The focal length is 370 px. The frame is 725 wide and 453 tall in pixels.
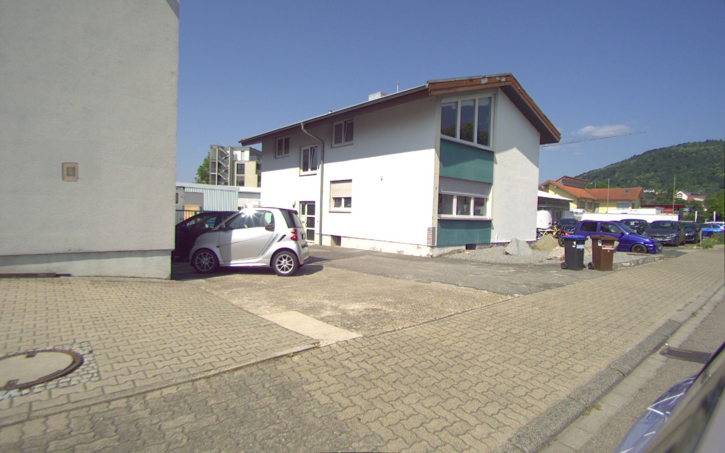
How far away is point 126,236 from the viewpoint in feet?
22.6

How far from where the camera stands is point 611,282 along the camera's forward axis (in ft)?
26.7

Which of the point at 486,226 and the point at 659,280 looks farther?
the point at 486,226

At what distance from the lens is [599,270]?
9.88m

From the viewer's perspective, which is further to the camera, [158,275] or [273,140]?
[273,140]

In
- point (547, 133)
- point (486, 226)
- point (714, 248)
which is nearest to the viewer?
point (486, 226)

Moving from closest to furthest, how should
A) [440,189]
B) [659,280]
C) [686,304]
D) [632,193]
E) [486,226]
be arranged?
[686,304]
[659,280]
[440,189]
[486,226]
[632,193]

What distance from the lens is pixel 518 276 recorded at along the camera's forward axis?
8.40m

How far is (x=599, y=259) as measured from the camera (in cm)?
1028

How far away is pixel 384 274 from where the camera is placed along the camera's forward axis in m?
8.92

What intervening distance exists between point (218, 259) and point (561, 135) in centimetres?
1691

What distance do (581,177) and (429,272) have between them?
78348 mm

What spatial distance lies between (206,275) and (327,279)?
8.84 feet

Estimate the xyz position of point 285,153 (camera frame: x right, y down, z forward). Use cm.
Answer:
(-391, -359, 2038)

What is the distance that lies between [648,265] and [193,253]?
42.7 feet

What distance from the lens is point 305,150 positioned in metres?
19.5

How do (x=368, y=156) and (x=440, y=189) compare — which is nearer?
(x=440, y=189)

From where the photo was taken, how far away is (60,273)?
246 inches

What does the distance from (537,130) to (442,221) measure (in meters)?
8.23

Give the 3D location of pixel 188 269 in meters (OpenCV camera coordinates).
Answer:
(-4.09, 1.11, 9.07)

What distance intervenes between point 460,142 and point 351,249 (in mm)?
5766

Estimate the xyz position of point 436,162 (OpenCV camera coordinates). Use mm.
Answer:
(2701, -1961, 12807)

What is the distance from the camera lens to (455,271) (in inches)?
366
